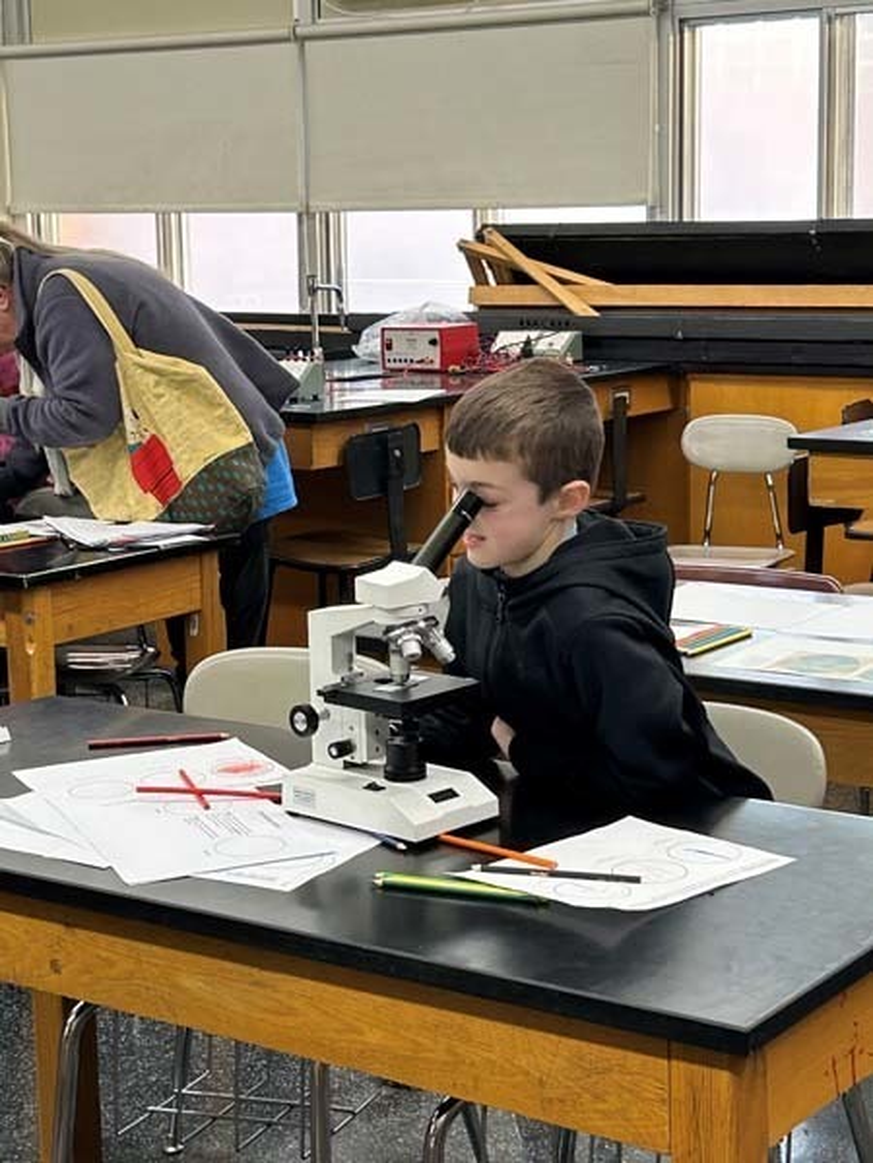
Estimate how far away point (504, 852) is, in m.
1.889
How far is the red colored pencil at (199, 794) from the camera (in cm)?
212.3
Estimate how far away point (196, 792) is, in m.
2.131
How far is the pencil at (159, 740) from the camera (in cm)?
235.2
